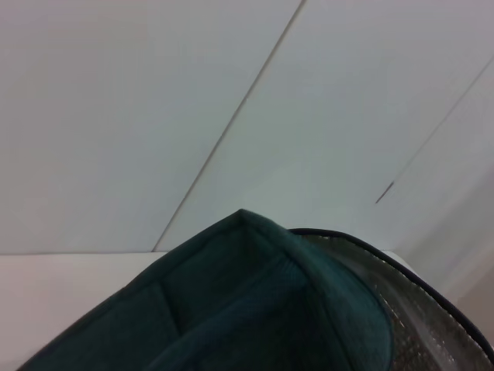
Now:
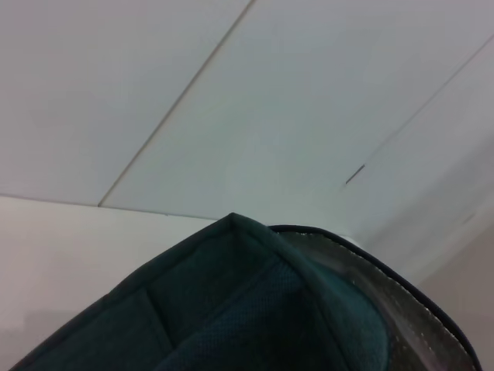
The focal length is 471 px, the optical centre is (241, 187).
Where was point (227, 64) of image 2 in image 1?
[252, 115]
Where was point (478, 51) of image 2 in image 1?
[488, 64]
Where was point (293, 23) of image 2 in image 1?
[307, 72]
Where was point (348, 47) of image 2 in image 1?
[360, 82]
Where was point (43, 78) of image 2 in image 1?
[100, 151]
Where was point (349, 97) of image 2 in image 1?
[368, 124]
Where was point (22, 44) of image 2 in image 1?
[82, 128]
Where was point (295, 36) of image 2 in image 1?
[310, 82]
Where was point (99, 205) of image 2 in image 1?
[153, 250]
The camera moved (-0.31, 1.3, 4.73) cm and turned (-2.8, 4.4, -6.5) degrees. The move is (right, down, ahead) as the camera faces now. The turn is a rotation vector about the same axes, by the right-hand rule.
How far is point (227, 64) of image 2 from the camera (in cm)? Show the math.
In image 1: (252, 115)
Lens distortion: small
With the camera's turn undone = (252, 115) rotated by (2.8, -4.4, 6.5) degrees = (225, 91)
Shift in y = 91 - 64 = 27 px
Pixels from centre = 91 - 187 = -96 px
Depth = (focal length * move down - pixels from centre * move ahead) / shift = (471 * 1.3 - (-96) * 4.73) / 27 = (612.3 - (-454.08)) / 27 = 1066.38 / 27 = 39.5 cm
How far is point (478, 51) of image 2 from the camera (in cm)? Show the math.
In image 1: (488, 64)
Lens distortion: small
With the camera's turn undone = (488, 64) rotated by (2.8, -4.4, 6.5) degrees = (459, 70)
Shift in x = 459 - 478 = -19 px
Pixels from centre = 459 - 241 = 218 px
Depth = (focal length * move right - pixels from centre * move ahead) / shift = (471 * (-0.31) - 218 * 4.73) / (-19) = (-146.01 - 1031.14) / (-19) = -1177.15 / (-19) = 62.0 cm
